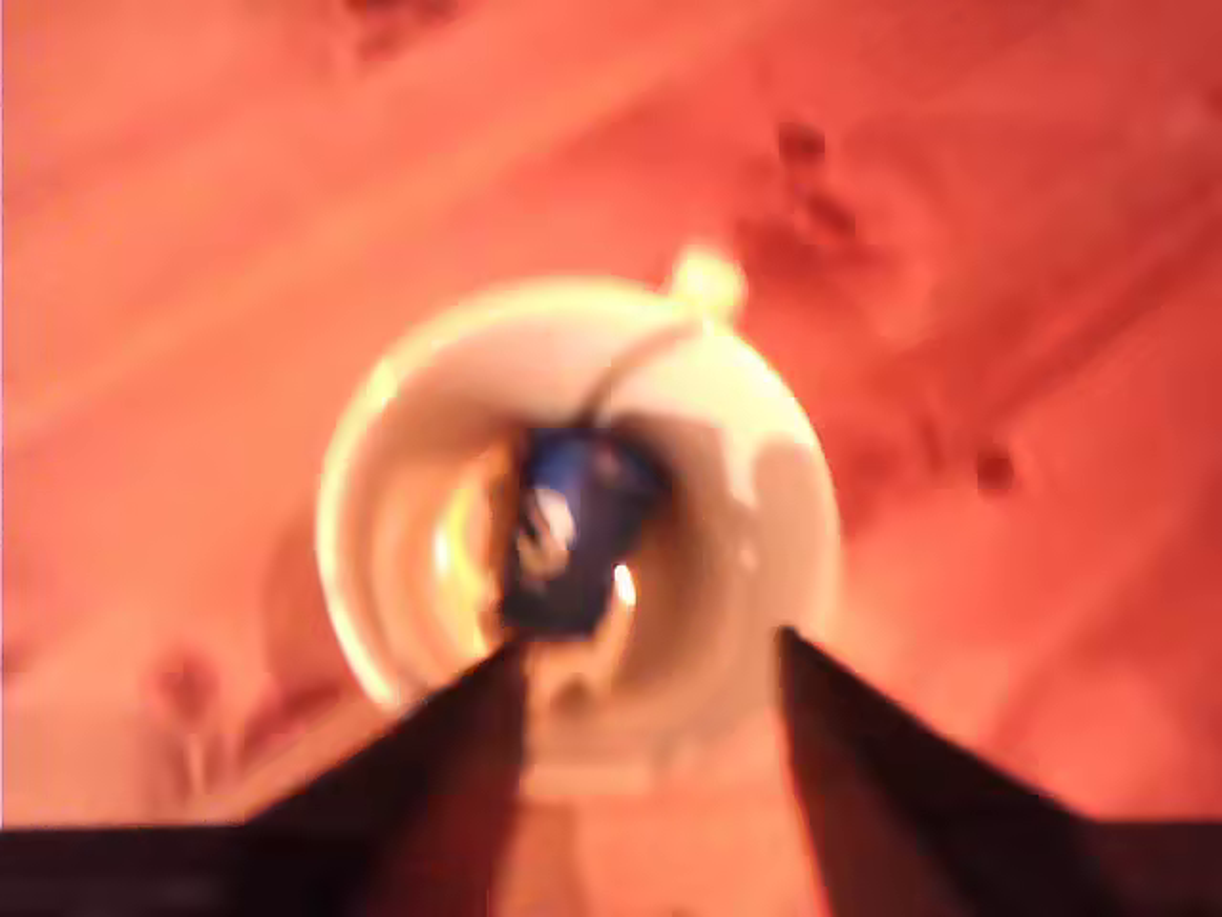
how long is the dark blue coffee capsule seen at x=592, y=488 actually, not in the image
5 centimeters

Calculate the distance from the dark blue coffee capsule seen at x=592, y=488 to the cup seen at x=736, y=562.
3 centimeters

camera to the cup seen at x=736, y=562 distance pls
17 centimeters

